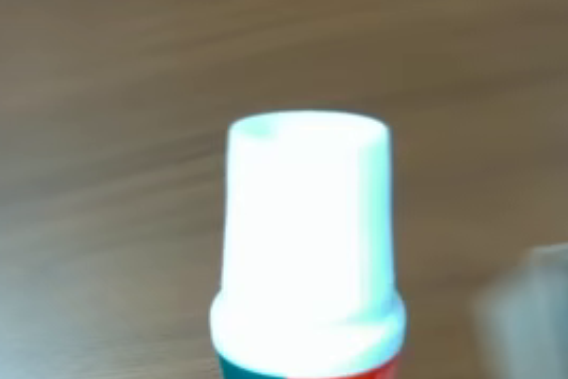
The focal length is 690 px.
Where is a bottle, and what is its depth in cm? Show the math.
Pixel: (305, 316)
Edge pixels: (222, 367), (394, 367)
Size in the image = 394 − 222 = 172 px
Physical size ≈ 1.9 cm
Depth = focal length × physical size ÷ size in the image = 690 × 1.9 ÷ 172 = 7.6 cm
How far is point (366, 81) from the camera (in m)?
0.37
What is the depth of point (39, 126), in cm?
36.3
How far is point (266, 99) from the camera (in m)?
0.37
